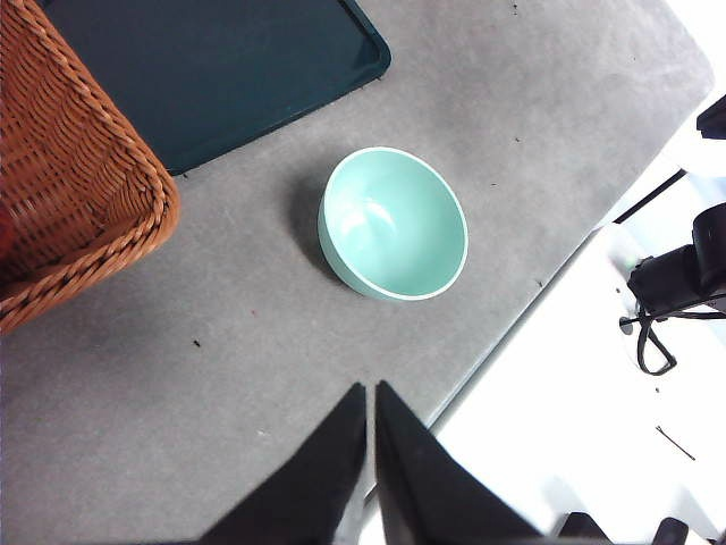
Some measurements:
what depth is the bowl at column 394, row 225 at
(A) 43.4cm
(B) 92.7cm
(A) 43.4cm
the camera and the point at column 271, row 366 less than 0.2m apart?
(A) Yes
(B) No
(B) No
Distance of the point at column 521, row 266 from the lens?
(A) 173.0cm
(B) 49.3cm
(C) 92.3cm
(B) 49.3cm
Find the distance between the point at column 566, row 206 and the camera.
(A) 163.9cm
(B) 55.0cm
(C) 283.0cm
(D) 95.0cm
(B) 55.0cm
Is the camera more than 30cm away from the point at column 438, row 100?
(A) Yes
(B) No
(A) Yes
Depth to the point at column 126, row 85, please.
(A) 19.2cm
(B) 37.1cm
(B) 37.1cm
